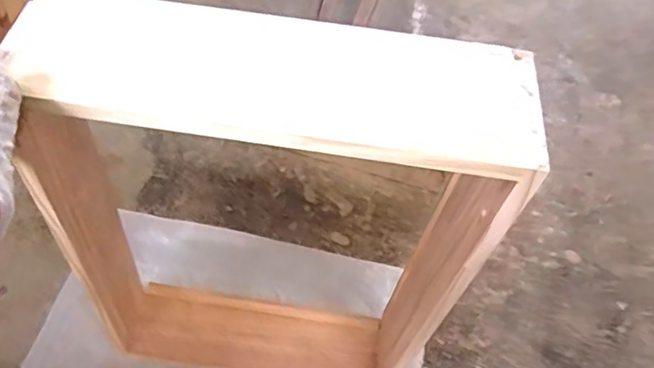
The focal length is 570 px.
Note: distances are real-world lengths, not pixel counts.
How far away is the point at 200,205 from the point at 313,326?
0.947ft

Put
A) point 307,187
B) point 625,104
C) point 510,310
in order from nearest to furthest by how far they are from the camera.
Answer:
point 510,310 < point 307,187 < point 625,104

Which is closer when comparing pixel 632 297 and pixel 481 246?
pixel 481 246

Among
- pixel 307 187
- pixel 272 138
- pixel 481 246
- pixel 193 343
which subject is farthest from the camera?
pixel 307 187

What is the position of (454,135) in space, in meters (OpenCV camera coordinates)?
(0.089, -0.034, 0.414)

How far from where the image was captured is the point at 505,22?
1382mm

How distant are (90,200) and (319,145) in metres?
0.317

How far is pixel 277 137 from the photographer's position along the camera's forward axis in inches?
15.78

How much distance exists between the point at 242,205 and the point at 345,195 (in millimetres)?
184

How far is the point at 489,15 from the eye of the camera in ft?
4.586

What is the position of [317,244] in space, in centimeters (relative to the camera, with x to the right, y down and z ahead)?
(-1.7, 10.2, 95.9)

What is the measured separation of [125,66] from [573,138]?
0.952 m

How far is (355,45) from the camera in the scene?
439mm

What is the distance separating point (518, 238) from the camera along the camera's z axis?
3.245 feet

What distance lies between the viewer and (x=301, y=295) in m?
0.906

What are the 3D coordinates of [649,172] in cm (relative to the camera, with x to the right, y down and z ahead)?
(58.9, -2.0, 110.6)

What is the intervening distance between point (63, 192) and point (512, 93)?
0.402m

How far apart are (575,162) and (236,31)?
0.863m

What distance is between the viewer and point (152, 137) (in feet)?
3.392

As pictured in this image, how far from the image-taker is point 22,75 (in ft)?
1.266

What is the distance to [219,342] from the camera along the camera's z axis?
2.753 feet

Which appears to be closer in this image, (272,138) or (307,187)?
(272,138)

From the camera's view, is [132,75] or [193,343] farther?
[193,343]
